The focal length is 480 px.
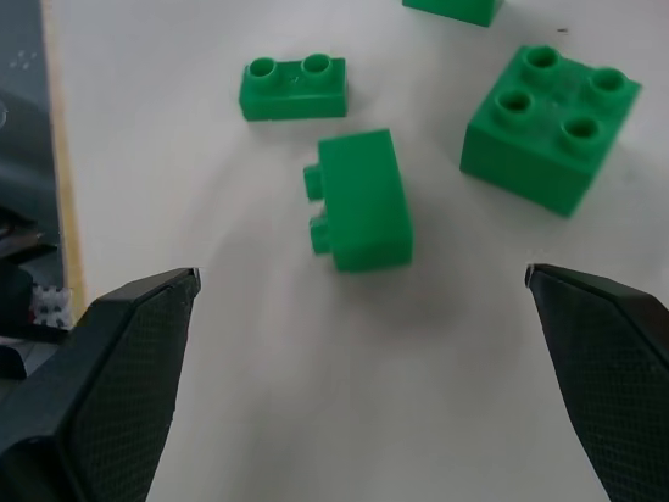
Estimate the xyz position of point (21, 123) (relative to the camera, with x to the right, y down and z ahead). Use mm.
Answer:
(-256, -104, 394)

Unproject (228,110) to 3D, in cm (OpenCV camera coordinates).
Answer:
(-3.5, -4.7, 16.0)

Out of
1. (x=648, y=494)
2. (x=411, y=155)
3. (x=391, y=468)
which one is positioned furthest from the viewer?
(x=411, y=155)

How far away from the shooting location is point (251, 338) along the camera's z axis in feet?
0.396

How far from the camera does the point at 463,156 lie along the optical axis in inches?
5.17

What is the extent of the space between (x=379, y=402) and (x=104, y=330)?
0.064 meters

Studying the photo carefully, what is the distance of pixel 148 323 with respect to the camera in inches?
2.98

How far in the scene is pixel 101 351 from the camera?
0.064 m

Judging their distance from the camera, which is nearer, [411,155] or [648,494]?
[648,494]

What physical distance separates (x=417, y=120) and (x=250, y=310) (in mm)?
76

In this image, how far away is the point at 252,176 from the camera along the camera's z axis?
146mm

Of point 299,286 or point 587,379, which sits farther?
point 299,286

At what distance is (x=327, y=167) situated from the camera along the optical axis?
12.5 centimetres

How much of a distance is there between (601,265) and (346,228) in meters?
0.064

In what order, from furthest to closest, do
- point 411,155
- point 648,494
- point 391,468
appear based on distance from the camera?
point 411,155 → point 391,468 → point 648,494

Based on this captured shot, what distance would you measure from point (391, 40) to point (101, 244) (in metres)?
0.115

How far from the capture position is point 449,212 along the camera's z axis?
13.0 centimetres

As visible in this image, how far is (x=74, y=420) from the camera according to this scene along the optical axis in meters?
0.056

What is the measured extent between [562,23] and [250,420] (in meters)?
0.156

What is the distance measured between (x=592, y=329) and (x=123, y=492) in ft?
0.246

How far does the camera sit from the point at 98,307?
7.4cm

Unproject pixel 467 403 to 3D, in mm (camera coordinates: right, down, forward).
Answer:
(29, 33, 105)

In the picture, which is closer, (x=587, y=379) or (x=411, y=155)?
(x=587, y=379)
